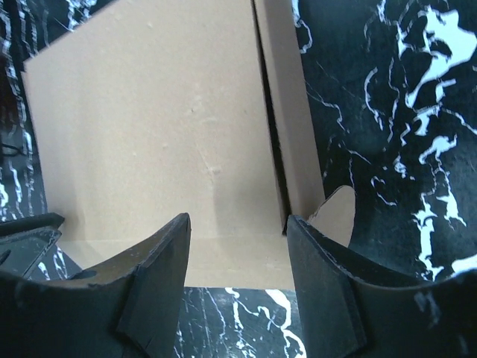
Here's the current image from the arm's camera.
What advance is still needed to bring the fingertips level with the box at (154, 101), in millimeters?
93

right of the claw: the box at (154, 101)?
no

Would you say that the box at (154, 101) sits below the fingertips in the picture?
no

